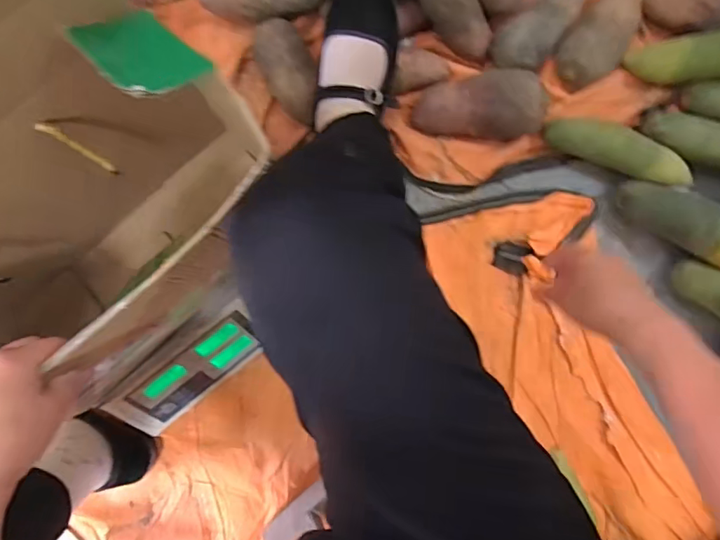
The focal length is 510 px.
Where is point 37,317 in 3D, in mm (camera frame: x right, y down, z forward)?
(-376, 55, 578)

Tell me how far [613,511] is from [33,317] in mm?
765

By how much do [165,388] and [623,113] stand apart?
71.4 cm

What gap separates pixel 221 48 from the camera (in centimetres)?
70.5

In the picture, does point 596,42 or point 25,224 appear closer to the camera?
point 25,224

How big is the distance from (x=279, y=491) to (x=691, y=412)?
0.505m

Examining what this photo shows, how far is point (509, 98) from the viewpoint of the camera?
25.37 inches

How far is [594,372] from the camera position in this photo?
69.2 cm

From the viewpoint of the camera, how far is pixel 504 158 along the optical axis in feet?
2.309

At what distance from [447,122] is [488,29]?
0.141 m

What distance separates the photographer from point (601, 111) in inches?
28.41

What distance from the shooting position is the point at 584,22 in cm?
66.8

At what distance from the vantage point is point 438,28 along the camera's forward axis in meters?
0.665

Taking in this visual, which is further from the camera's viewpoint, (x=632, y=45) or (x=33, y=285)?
(x=632, y=45)

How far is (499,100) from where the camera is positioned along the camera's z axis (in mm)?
647

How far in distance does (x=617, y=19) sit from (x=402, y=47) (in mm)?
274

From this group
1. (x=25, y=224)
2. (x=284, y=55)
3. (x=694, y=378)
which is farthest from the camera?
(x=284, y=55)

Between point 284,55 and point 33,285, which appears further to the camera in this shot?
point 284,55

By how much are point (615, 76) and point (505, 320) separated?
36.3 centimetres

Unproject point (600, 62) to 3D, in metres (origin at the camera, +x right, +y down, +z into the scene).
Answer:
(0.313, -0.272, 0.677)

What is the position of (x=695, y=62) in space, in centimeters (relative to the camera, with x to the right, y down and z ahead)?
(42.1, -26.2, 65.7)

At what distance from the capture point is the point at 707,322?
2.175 feet

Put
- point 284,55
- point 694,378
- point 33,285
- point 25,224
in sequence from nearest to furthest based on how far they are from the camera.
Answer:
point 694,378 < point 25,224 < point 33,285 < point 284,55
